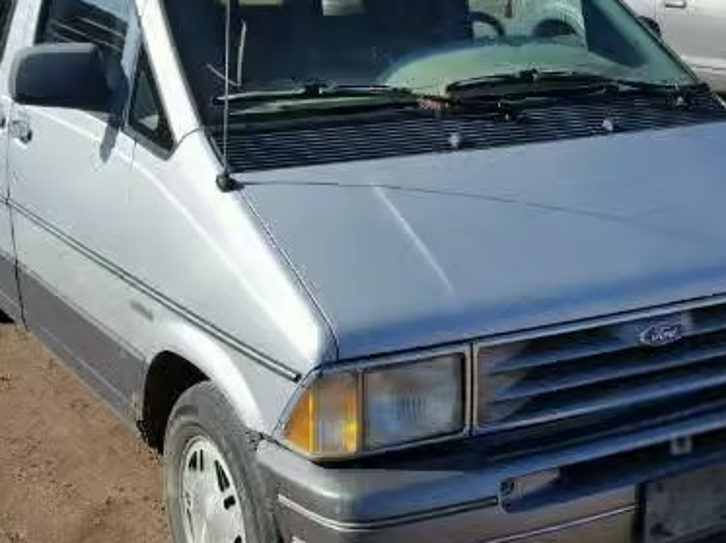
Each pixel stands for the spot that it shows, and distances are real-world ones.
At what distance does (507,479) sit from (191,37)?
160cm

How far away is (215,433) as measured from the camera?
9.95 feet

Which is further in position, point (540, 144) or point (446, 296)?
point (540, 144)

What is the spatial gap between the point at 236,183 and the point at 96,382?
1187 millimetres

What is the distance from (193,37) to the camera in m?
3.46

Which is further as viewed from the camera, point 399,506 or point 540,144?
point 540,144

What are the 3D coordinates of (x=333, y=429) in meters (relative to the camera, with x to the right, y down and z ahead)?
(-0.06, 0.35, 2.67)

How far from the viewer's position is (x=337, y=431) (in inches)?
105

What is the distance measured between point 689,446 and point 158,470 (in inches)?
81.4

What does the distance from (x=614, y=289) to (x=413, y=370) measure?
1.78 ft

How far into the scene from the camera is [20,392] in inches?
200

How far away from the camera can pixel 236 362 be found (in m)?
2.93

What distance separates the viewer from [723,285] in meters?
2.99

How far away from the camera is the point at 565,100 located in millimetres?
3695

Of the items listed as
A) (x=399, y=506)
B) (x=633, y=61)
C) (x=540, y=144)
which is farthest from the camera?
(x=633, y=61)

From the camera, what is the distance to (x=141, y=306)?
342 cm

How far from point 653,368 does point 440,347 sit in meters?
0.59

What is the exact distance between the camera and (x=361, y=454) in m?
2.70

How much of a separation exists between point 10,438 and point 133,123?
66.3 inches

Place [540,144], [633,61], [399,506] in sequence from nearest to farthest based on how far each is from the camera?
[399,506] < [540,144] < [633,61]

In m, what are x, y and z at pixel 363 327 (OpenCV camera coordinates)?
(0.00, 0.12, 2.67)

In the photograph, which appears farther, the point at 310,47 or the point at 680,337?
the point at 310,47

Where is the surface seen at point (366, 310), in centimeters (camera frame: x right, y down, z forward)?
(1, 9, 270)
